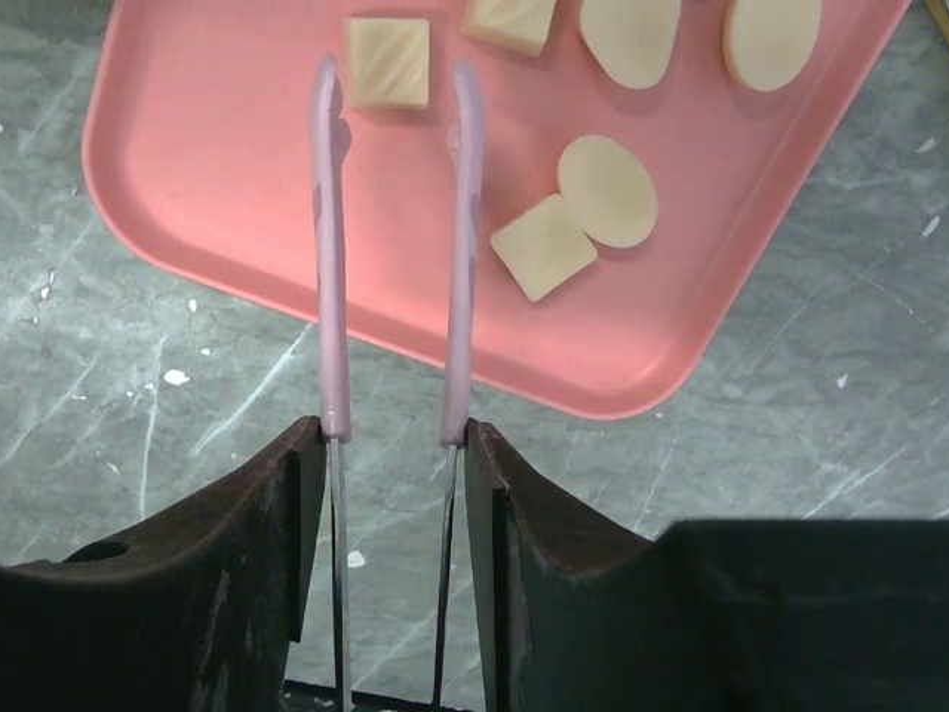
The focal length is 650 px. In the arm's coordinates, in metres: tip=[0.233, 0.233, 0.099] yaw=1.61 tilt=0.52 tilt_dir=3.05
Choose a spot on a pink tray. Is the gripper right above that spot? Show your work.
Pink tray: at (197, 122)
Where the gripper would land: (389, 320)
Error right in the picture ≈ -0.058 m
Error up in the picture ≈ 0.067 m
Picture right, in the arm's axes = (cos(yaw), sin(yaw)) = (cos(1.61), sin(1.61)) = (-0.039, 0.999)
Picture up, in the arm's axes = (-sin(yaw), cos(yaw)) = (-0.999, -0.039)
Move = error right × picture right + error up × picture up = -0.058 × (-0.039, 0.999) + 0.067 × (-0.999, -0.039) = (-0.065, -0.061) m
Target = tip + move = (0.233, 0.233) + (-0.065, -0.061) = (0.168, 0.172) m
Distance to move = √((-0.065)² + (-0.061)²) = 0.089 m
Lined up (within 0.02 m)? 0.089 ≥ 0.02, so no
